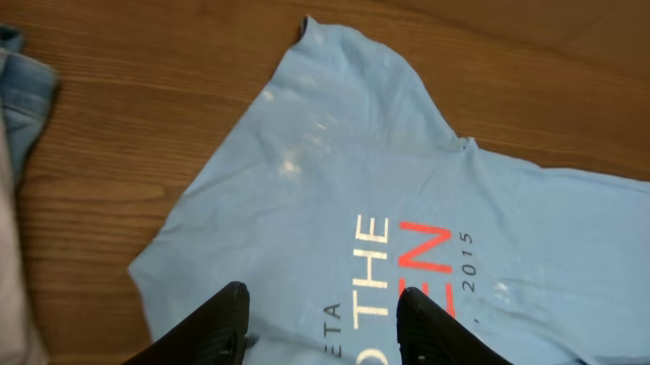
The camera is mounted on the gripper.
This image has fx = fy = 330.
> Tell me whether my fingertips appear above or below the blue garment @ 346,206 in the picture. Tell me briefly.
The fingertips appear below the blue garment @ 346,206 in the picture.
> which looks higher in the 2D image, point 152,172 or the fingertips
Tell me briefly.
In the 2D image, point 152,172 appears higher than the fingertips.
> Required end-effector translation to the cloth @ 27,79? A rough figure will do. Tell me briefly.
You'd move 0.21 meters left, 0.04 meters up and 0.17 meters forward.
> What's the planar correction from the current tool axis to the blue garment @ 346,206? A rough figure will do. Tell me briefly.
Move 0.02 meters right and 0.08 meters down.
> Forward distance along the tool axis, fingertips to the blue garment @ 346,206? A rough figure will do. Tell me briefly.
0.20 meters from the fingertips.
